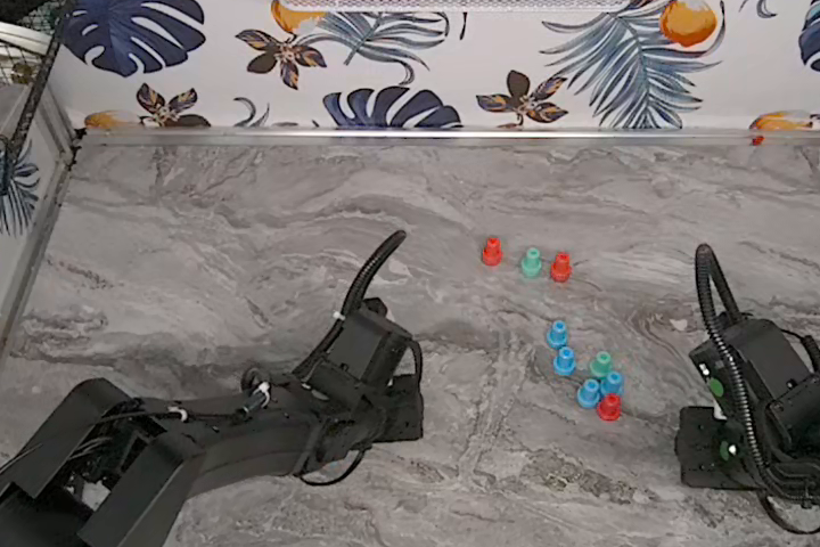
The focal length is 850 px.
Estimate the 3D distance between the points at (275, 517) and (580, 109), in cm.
71.7
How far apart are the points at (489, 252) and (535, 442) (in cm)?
25.5
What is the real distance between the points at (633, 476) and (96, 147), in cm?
87.1
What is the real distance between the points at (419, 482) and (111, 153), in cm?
67.0
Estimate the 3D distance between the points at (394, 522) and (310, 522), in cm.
8.8
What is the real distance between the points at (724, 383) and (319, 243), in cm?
62.8
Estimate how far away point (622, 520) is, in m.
0.892
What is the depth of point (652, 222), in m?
1.157
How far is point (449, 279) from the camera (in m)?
1.086
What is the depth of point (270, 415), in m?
0.626
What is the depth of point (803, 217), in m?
1.160
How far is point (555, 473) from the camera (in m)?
0.924
